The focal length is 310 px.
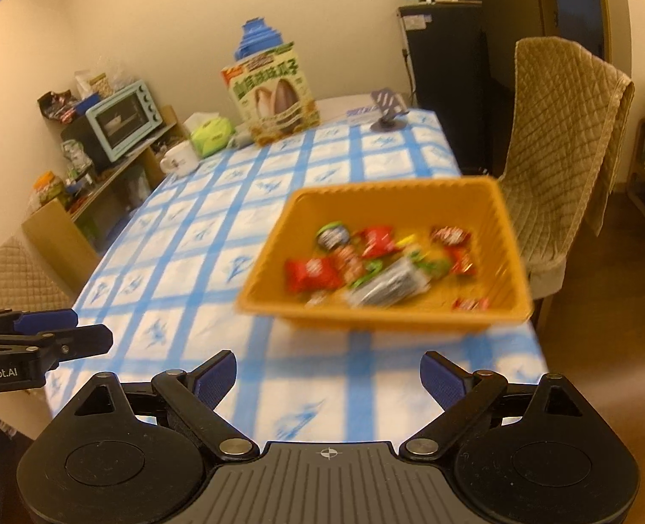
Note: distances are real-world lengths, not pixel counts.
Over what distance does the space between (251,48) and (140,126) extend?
98.3 centimetres

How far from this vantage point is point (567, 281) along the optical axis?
1.06 meters

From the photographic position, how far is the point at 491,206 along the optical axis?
331 millimetres

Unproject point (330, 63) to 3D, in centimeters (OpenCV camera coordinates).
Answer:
(3.3, -89.7, 123.7)

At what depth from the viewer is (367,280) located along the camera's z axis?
13.70 inches

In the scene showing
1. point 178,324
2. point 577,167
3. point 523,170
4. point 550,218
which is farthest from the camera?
point 523,170

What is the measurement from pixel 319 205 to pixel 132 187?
4.665 feet

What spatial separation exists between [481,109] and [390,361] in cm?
110.4

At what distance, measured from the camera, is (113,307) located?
49.2 cm

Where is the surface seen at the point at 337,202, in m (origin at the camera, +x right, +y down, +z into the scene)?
(0.020, -0.081, 0.430)

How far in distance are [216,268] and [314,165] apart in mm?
305

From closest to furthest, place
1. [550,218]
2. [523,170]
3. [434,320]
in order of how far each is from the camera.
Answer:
[434,320]
[550,218]
[523,170]

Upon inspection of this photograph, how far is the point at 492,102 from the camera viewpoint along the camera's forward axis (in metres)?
0.96

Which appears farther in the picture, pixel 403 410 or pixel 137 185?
pixel 137 185

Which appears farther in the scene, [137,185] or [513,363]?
[137,185]

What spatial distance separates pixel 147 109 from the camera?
1366mm

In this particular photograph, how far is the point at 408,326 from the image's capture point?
0.29 m

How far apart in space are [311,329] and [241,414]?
120 millimetres

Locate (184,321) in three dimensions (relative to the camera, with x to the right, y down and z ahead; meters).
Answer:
(-0.194, 0.081, 0.412)

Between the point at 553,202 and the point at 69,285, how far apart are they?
1.89 meters

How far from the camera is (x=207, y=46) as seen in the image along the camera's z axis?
1.21 m

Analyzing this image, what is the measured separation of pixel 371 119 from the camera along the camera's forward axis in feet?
2.47

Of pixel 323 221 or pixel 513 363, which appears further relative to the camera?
pixel 323 221
